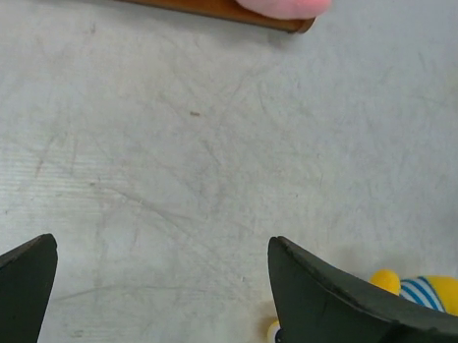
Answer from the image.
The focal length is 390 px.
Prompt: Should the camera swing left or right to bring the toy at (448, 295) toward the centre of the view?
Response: right

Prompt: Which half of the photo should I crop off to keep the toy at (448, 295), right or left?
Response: left

